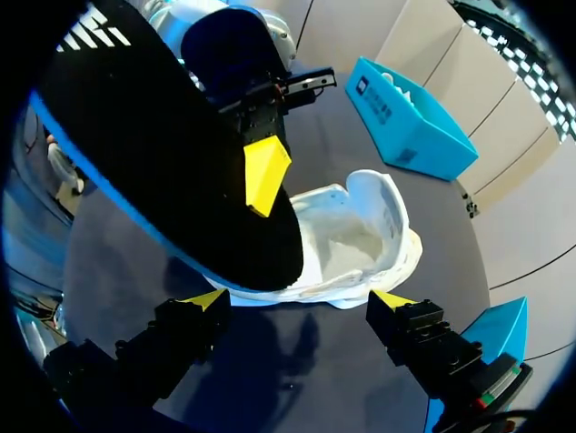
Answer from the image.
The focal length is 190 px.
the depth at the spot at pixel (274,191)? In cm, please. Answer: 10.5 cm
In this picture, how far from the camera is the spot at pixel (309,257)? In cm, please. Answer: 21.9 cm
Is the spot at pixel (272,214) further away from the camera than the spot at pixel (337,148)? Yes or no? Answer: no
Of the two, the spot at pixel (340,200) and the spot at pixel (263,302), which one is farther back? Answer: the spot at pixel (263,302)
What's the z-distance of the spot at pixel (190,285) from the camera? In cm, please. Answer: 20.1 cm
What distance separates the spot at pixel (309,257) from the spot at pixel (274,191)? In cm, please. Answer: 13.3 cm
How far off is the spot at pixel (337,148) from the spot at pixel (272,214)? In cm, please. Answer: 30.2 cm
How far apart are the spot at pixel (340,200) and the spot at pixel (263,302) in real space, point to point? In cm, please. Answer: 13.9 cm
